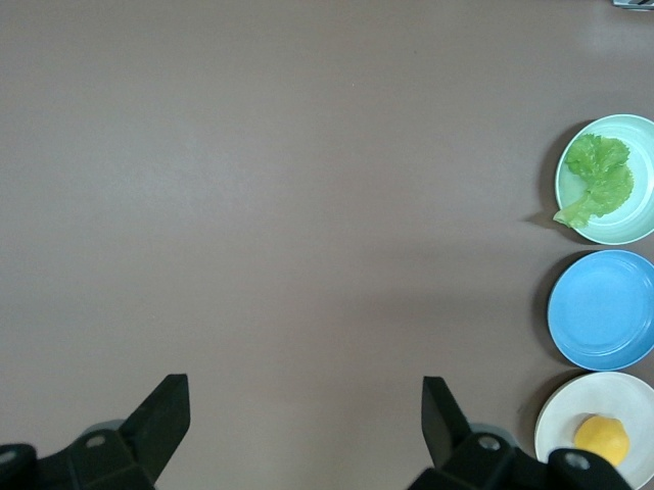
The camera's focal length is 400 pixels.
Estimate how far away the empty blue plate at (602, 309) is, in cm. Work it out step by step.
Real size: about 19.6 cm
Edge pixels: (600, 251), (600, 371)
Size in pixels = 371 - 251 = 120 px
Depth = focal length * real size / size in pixels = 400 * 19.6 / 120 = 65.3 cm
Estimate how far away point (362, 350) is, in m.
0.64
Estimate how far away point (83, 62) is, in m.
0.58
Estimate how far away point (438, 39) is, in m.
0.60
